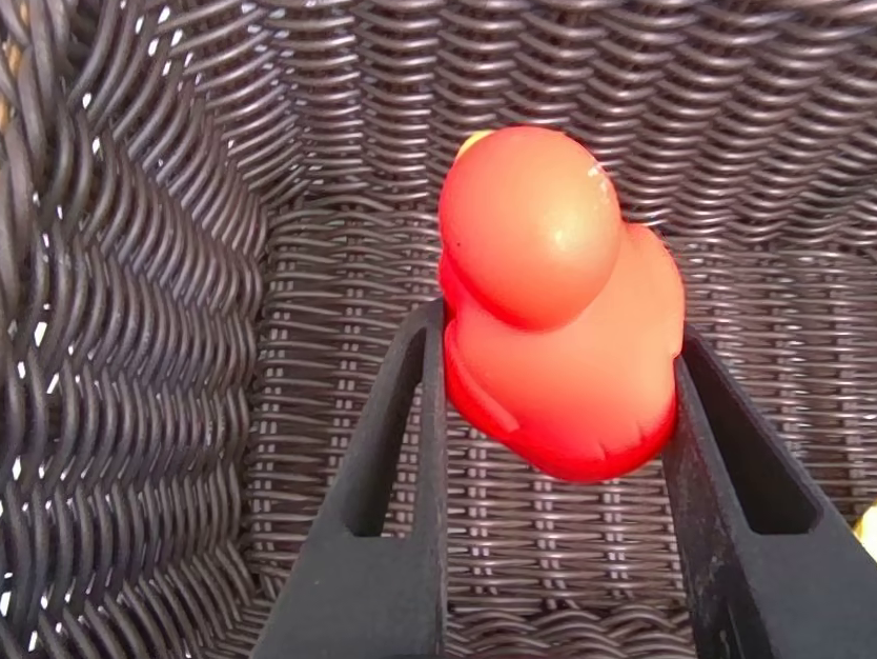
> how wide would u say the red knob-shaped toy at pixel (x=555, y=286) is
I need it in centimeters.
3.7 cm
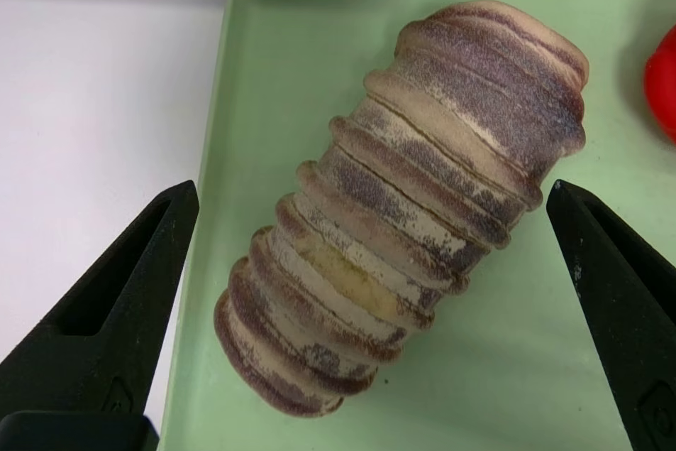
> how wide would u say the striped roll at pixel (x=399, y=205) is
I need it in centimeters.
6.0 cm
